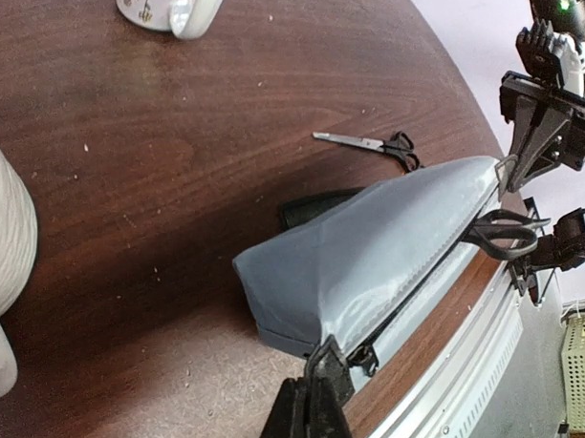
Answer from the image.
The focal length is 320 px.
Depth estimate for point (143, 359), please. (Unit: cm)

16.3 cm

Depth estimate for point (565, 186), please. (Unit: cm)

56.1 cm

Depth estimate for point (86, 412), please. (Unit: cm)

13.4 cm

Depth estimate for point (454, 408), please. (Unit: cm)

28.3 cm

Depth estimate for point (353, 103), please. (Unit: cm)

33.8 cm

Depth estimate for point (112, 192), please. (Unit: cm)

18.2 cm

